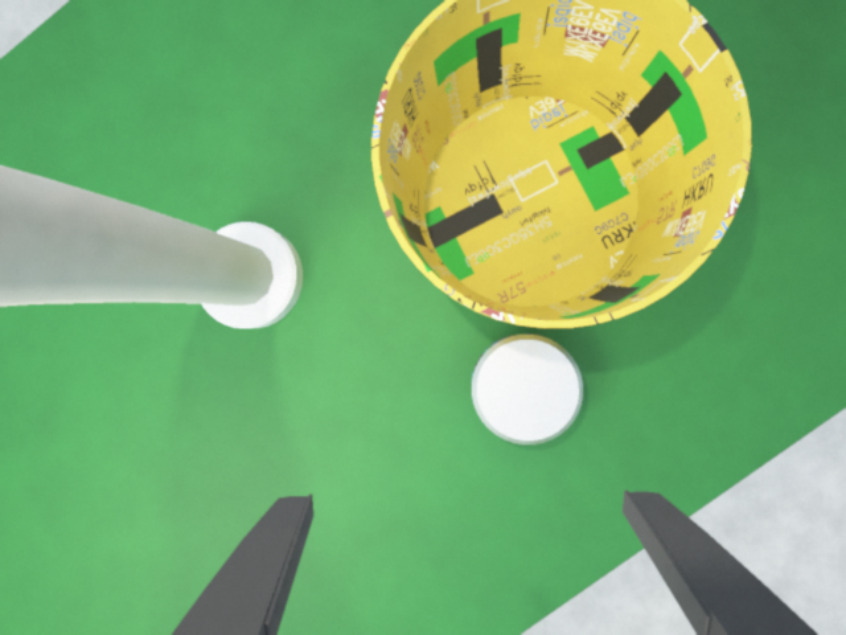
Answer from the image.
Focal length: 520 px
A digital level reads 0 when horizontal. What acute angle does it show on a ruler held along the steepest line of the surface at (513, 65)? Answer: 81°
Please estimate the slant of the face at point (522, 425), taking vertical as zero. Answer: 90°
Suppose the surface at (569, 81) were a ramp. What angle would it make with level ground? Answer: 79°
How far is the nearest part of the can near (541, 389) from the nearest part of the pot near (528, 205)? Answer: 13 mm
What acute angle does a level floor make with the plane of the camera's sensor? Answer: 6°
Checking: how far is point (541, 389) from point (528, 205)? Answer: 153 mm
